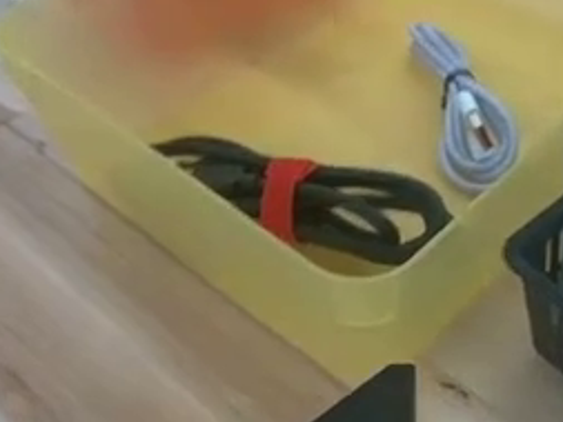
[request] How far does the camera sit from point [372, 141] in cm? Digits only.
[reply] 32.3
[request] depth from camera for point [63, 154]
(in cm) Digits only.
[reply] 33.7
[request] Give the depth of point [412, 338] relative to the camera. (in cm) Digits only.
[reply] 22.6
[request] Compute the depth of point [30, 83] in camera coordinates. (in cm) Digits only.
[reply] 27.4
